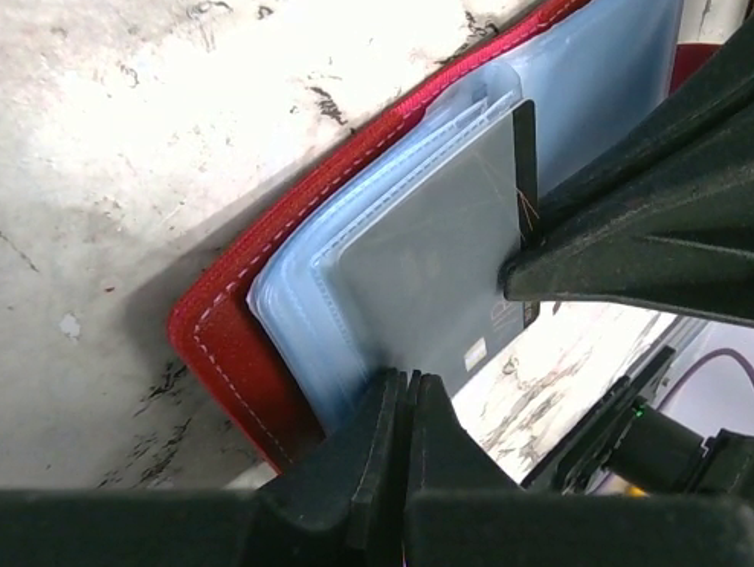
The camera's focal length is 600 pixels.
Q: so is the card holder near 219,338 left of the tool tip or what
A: Yep.
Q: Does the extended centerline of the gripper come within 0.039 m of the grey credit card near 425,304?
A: Yep.
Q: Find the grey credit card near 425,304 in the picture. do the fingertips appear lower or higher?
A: Lower.
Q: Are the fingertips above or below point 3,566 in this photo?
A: Above.
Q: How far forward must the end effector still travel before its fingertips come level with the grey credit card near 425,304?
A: 1.2 cm.
